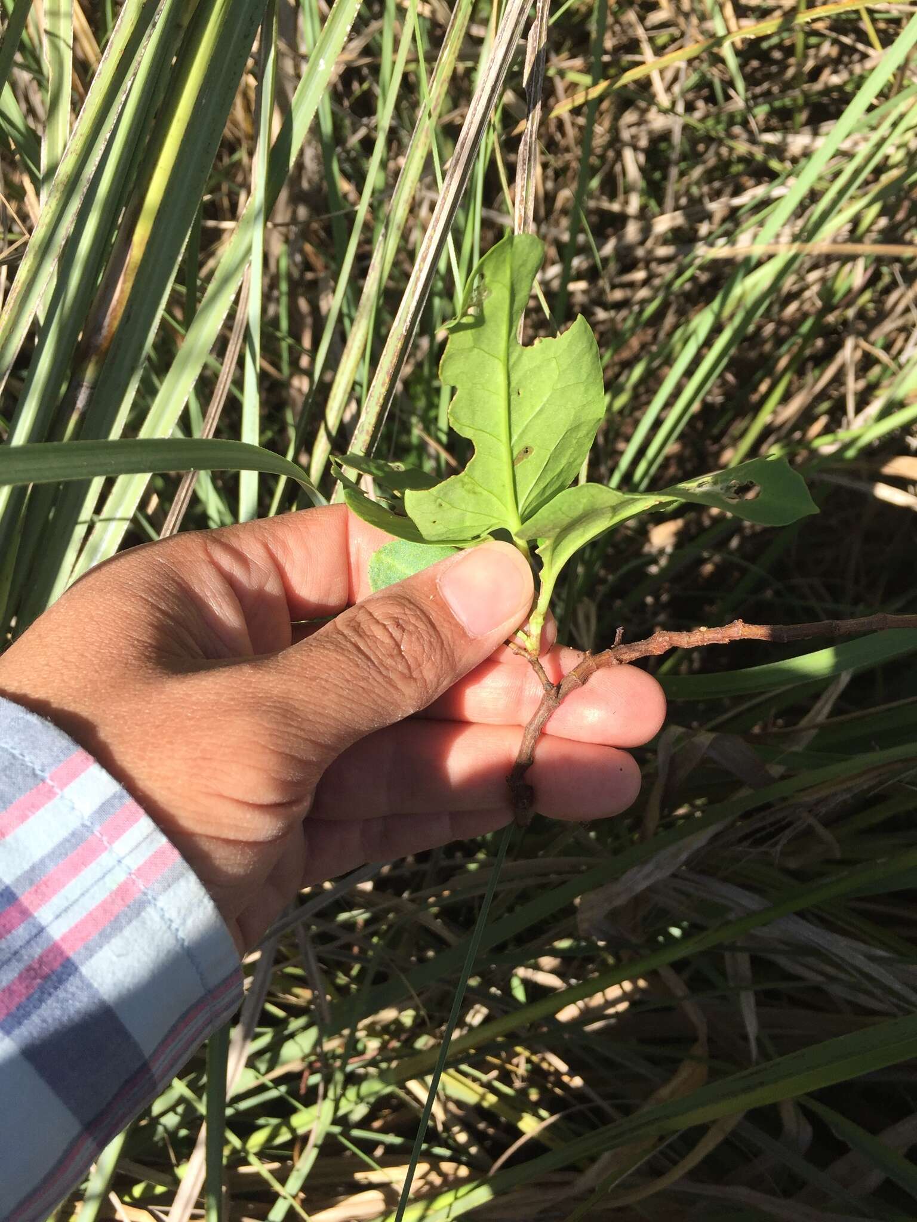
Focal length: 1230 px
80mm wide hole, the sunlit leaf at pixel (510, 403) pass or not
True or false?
true
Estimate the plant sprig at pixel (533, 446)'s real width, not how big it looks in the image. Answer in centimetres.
The real-world width of the plant sprig at pixel (533, 446) is close to 9.6cm.
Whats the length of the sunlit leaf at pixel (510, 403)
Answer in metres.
The span of the sunlit leaf at pixel (510, 403) along its longest direction is 0.060m.
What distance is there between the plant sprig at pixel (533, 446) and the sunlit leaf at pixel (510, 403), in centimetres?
A string stretched from the plant sprig at pixel (533, 446) to the sunlit leaf at pixel (510, 403) would measure 1.0cm.
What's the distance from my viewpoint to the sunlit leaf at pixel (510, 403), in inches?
Looking through the camera, the sunlit leaf at pixel (510, 403) is about 9.7in away.
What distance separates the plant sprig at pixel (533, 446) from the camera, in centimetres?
The depth of the plant sprig at pixel (533, 446) is 25.0cm.
